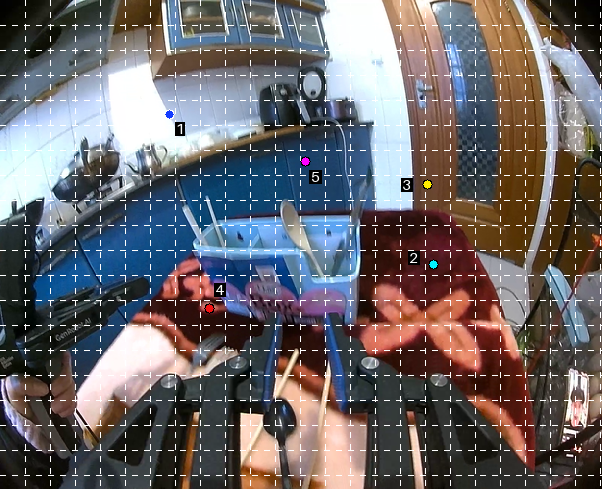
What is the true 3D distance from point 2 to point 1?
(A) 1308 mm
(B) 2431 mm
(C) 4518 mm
A
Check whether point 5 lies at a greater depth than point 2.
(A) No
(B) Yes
B
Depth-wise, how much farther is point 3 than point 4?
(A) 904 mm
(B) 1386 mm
A
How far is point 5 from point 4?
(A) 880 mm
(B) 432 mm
A
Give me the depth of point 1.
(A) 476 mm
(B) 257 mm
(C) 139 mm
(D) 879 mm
D
